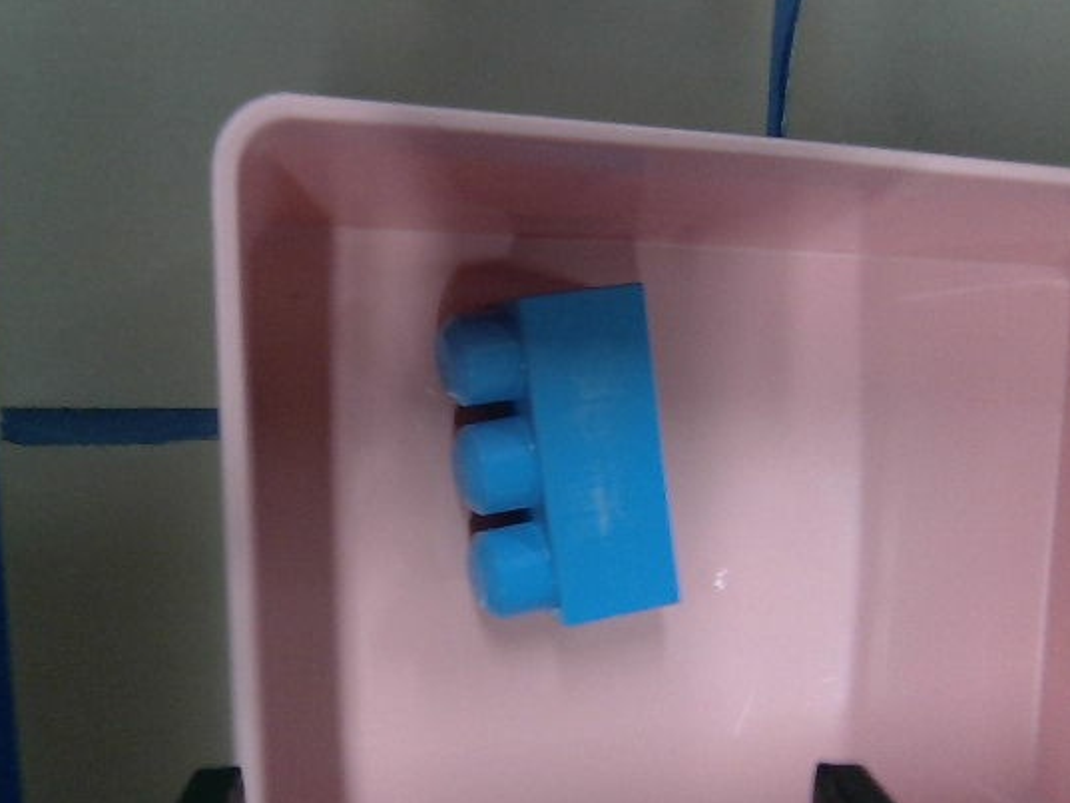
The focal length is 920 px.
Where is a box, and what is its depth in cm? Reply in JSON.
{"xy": [875, 315], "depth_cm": 32.0}
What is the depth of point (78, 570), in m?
0.260
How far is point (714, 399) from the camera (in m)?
0.306
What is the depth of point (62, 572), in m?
0.259
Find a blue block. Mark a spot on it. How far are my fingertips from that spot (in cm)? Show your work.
Where the fingertips would meet: at (533, 775), depth ≈ 16.0 cm
Blue block: at (572, 455), depth ≈ 25.9 cm
Forward = object depth − fingertip depth = 25.9 − 16.0 = 9.9 cm
Right of the fingertips ≈ 1.9 cm
Down from the fingertips ≈ -5.4 cm
Total distance = √(forward² + right² + down²) = √(9.9² + 1.9² + (-5.4)²) = 11.4 cm
